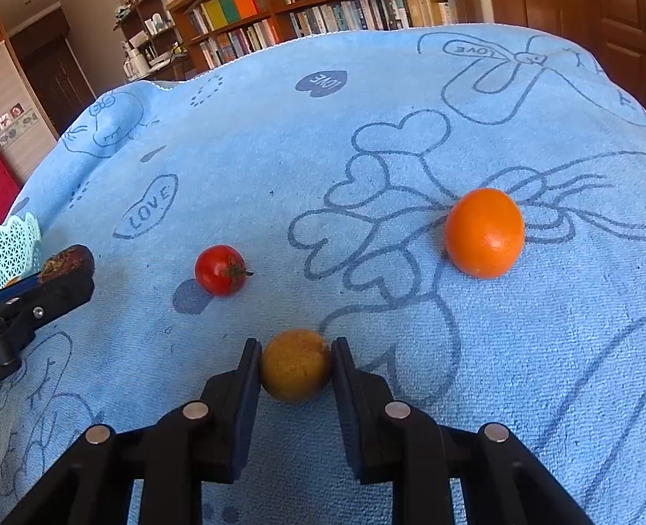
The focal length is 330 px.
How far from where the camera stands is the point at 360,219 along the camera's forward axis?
0.593ft

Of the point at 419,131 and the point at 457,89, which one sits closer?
the point at 419,131

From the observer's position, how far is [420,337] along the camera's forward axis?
128 mm

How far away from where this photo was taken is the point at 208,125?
338mm

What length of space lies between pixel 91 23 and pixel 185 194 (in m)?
4.450

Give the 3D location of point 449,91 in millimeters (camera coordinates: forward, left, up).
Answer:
(250, -116, 151)

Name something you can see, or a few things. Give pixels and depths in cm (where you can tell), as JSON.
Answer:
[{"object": "small yellow-brown fruit", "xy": [295, 364], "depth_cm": 10.6}, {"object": "pale green lattice basket", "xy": [6, 254]}, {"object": "orange", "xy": [485, 232], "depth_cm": 12.3}, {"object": "red tomato", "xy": [220, 270], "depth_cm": 15.8}]

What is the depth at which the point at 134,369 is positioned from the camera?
0.495 ft

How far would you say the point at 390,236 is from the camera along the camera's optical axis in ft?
0.548

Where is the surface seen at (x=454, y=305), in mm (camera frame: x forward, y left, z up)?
(132, -57, -18)

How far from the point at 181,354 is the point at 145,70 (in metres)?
2.627

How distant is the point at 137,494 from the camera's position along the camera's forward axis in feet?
0.307

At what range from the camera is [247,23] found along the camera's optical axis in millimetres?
1311

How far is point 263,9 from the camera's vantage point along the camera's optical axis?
1.222 meters

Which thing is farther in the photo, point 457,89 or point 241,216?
point 457,89

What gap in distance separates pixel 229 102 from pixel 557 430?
1.442ft

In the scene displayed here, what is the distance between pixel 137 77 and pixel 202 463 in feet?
9.041
